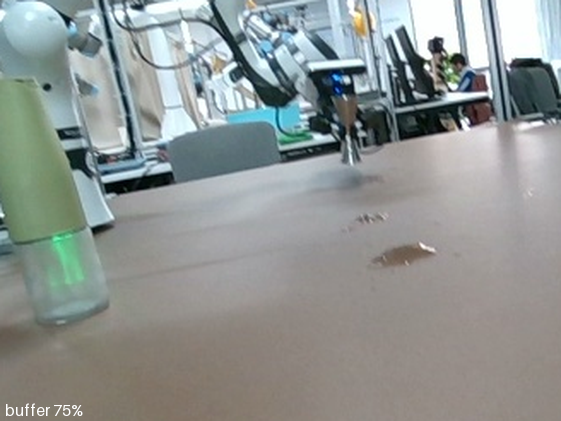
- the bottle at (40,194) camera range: 648 millimetres
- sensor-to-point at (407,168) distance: 1281 millimetres
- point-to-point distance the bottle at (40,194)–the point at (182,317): 178 millimetres
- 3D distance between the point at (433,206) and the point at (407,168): 423 millimetres
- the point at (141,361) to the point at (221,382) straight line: 98 millimetres
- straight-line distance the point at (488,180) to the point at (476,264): 431 millimetres
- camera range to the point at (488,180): 972 millimetres
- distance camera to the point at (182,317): 607 millimetres
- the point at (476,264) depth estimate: 575 millimetres
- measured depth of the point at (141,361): 511 millimetres
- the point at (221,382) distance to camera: 438 millimetres
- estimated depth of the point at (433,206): 867 millimetres
